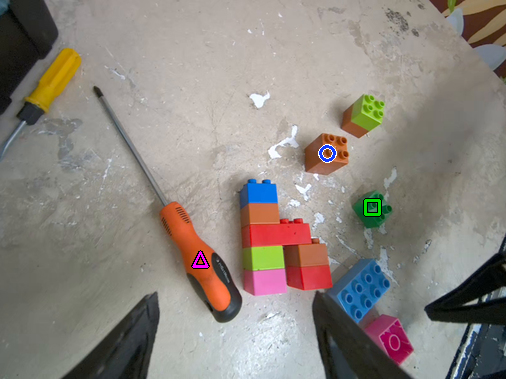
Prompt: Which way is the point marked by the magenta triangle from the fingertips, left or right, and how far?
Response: left: 3.3 cm

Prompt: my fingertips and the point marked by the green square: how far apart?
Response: 22.5 cm

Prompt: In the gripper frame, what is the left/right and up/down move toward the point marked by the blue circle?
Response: right: 9.8 cm, up: 1.2 cm

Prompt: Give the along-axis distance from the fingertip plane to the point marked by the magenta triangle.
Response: 7.4 cm

